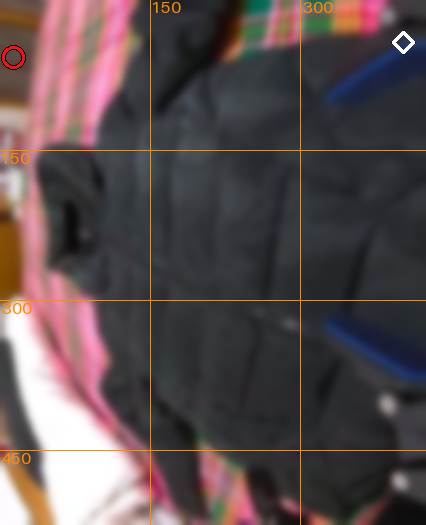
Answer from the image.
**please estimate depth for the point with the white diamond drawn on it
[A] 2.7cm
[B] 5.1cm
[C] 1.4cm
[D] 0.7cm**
[B]

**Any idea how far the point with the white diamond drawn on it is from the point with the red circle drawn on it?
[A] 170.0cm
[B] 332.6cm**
[B]

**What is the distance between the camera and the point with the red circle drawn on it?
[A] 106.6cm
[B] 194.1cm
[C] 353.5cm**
[B]

